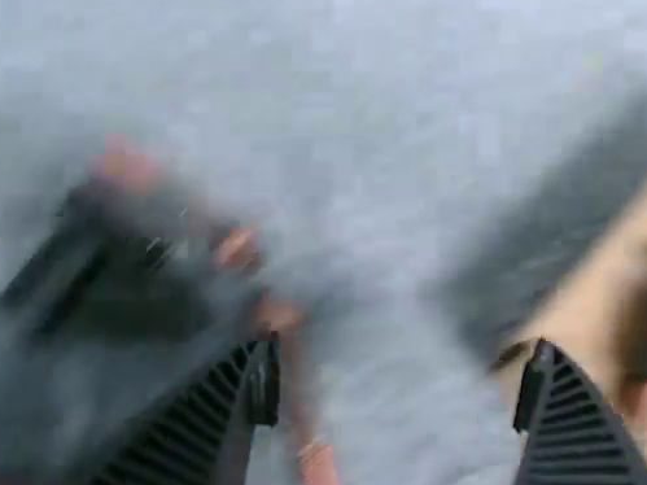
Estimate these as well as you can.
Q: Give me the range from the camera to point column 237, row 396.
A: 10.4 centimetres.
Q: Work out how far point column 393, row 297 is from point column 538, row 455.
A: 10.9 centimetres.
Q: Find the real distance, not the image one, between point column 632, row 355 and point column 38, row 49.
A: 24.6 centimetres.
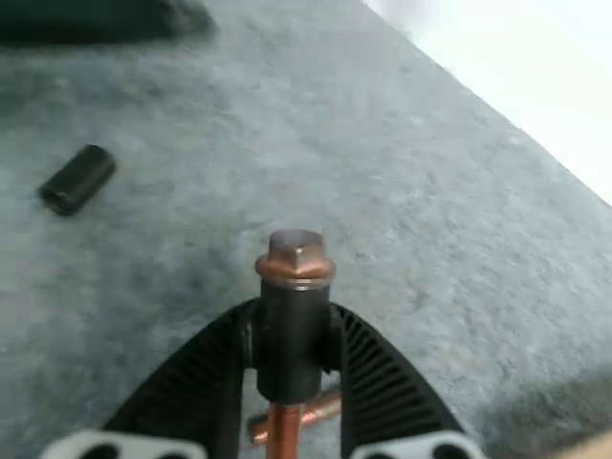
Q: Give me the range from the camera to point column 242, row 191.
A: 24.6 centimetres.
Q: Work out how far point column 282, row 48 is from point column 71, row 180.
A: 21.7 centimetres.
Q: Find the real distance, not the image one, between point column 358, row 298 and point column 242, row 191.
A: 8.9 centimetres.
